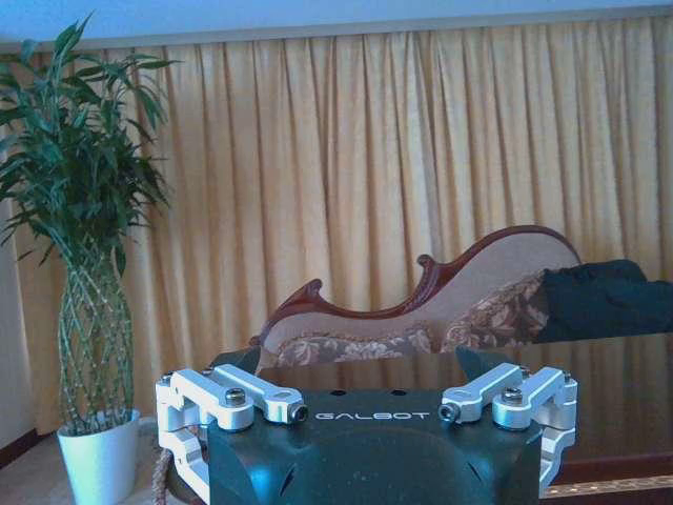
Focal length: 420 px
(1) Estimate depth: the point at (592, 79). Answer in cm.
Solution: It's 266.2 centimetres away.
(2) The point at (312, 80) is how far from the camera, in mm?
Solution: I'd estimate 2558 millimetres.
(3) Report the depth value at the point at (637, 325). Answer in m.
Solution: I'd say 1.334 metres.
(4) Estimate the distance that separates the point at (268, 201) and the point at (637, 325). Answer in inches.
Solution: Straight line: 77.1 inches.
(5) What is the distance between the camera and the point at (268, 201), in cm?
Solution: It's about 257.6 centimetres away.
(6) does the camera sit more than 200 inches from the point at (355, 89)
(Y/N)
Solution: N.
